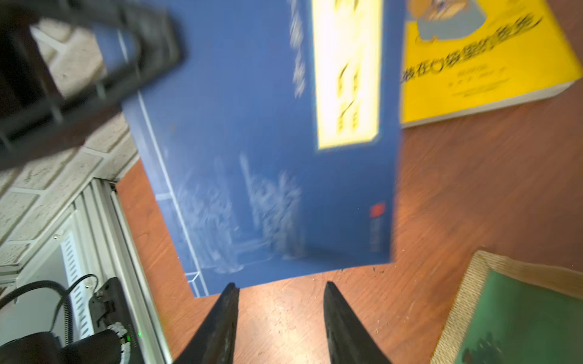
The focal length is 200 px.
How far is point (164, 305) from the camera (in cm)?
32.3
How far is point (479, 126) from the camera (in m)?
0.220
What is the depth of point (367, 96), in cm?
9.5
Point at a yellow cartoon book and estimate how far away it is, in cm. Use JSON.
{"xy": [489, 56], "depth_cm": 22.0}
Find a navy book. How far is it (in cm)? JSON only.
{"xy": [266, 129], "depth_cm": 10.1}
